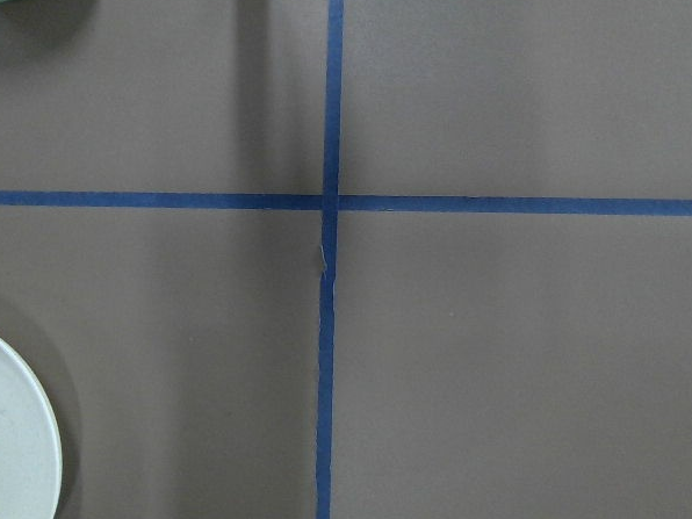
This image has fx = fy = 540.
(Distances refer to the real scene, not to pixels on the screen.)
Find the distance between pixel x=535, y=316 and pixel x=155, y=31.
Approximately 30.9 centimetres

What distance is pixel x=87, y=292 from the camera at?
Approximately 35.7 centimetres

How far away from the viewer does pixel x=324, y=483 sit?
Approximately 34.6 centimetres

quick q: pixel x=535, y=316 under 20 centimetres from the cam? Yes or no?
No

